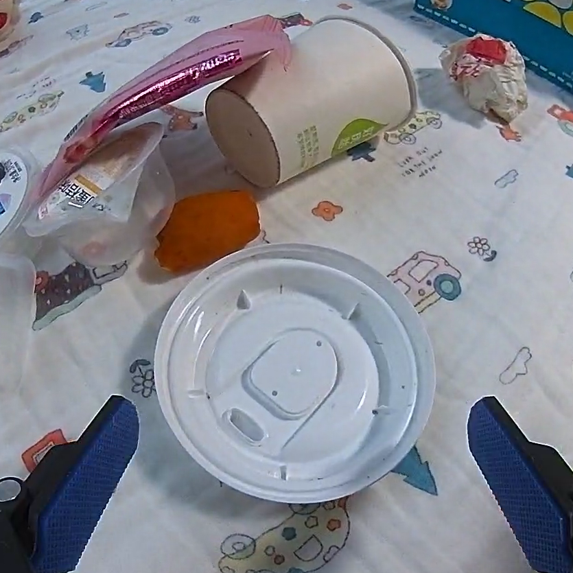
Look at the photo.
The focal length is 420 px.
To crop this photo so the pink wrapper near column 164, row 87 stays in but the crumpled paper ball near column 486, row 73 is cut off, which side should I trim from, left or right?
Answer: Right.
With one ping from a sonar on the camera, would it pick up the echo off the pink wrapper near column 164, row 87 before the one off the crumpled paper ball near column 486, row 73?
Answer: Yes.
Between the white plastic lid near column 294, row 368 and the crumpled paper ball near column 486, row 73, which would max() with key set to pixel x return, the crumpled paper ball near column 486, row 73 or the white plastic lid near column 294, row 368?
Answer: The crumpled paper ball.
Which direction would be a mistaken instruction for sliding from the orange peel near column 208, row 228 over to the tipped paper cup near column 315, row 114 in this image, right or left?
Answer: Left.
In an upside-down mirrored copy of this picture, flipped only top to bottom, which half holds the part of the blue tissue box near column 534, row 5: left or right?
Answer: Right.
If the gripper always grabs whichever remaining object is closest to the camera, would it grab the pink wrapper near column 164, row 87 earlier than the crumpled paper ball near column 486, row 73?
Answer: Yes.
